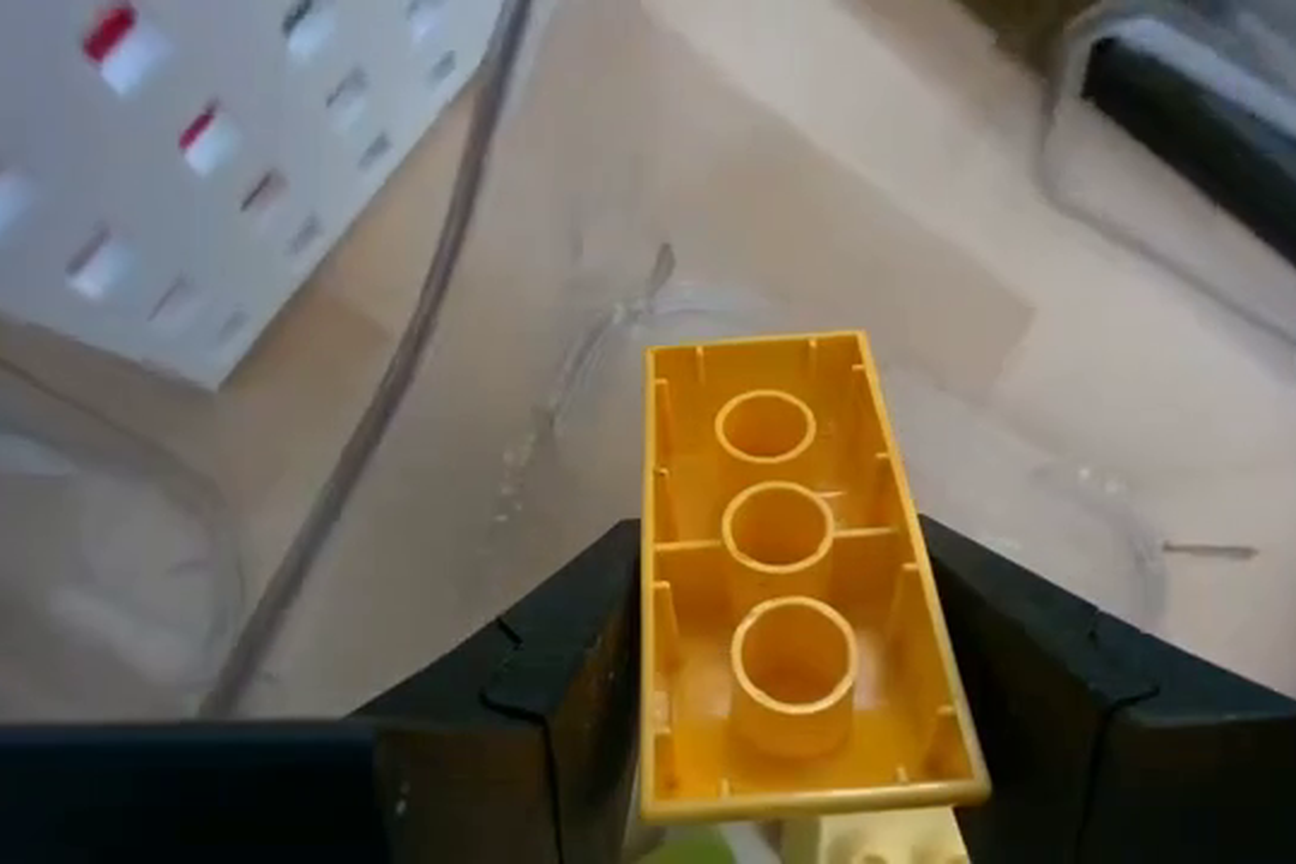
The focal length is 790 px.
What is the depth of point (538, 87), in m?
0.165
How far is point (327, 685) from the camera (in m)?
0.143
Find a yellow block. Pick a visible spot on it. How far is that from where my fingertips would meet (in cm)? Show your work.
Where the fingertips would meet: pixel (789, 564), depth ≈ 10.9 cm
Yellow block: pixel (790, 615), depth ≈ 8.7 cm
Forward = object depth − fingertip depth = 8.7 − 10.9 = -2.2 cm
Right of the fingertips ≈ -0.2 cm
Down from the fingertips ≈ 0.2 cm
Total distance = √(forward² + right² + down²) = √((-2.2)² + (-0.2)² + 0.2²) = 2.2 cm
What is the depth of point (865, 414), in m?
0.105
